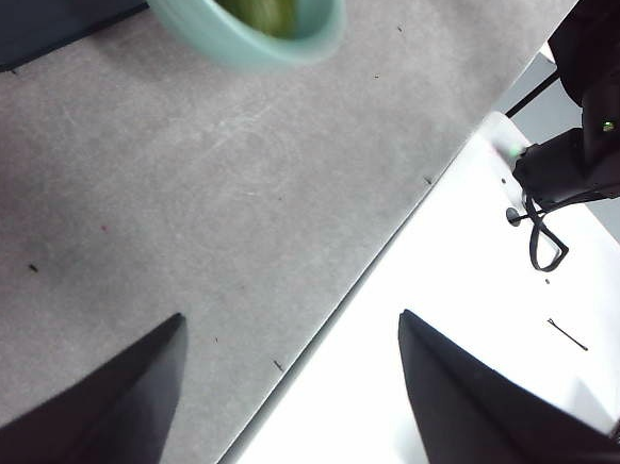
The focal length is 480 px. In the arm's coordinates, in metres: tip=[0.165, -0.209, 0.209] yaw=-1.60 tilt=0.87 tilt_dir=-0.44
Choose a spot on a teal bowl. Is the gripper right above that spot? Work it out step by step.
Teal bowl: pixel (183, 6)
Going straight down, the gripper lands at: (158, 383)
Gap right in the image: about -0.028 m, ignoring height (the point only appears right of the landing spot because of the viewpoint)
Gap up in the image: about 0.164 m
Image right, in the arm's axes = (cos(yaw), sin(yaw)) = (cos(-1.60), sin(-1.60)) = (-0.029, -1.000)
Image up, in the arm's axes = (-sin(yaw), cos(yaw)) = (1.000, -0.029)
Move = gap right * image right + gap up * image up = -0.028 * (-0.029, -1.000) + 0.164 * (1.000, -0.029) = (0.165, 0.023) m
New position = tip + move = (0.165, -0.209) + (0.165, 0.023) = (0.330, -0.186) m
Distance to move = sqrt(0.165^2 + 0.023^2) = 0.167 m
Lined up (within 0.02 m)? 0.167 >= 0.02, so no
